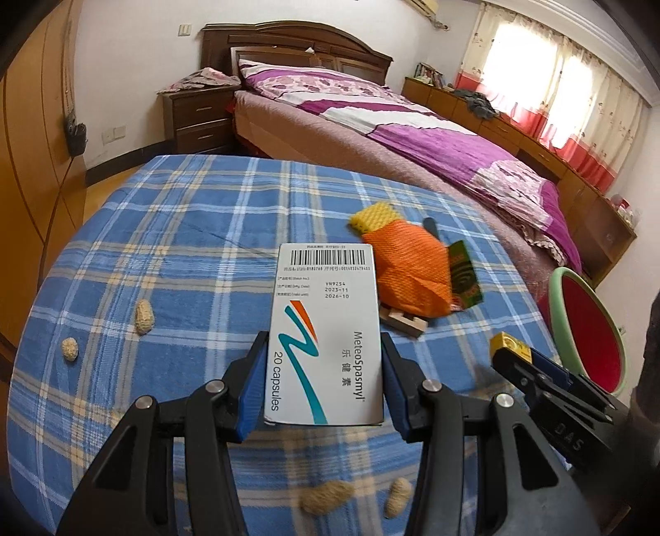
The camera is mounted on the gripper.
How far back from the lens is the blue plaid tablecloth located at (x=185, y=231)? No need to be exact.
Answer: Around 22 centimetres
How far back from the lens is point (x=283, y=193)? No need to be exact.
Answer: Around 29 centimetres
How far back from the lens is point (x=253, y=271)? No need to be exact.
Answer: Around 20 centimetres
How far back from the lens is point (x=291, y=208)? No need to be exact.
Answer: Around 27 centimetres
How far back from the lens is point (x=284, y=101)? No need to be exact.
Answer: Around 112 centimetres
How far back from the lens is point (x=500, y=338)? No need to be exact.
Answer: Around 16 centimetres
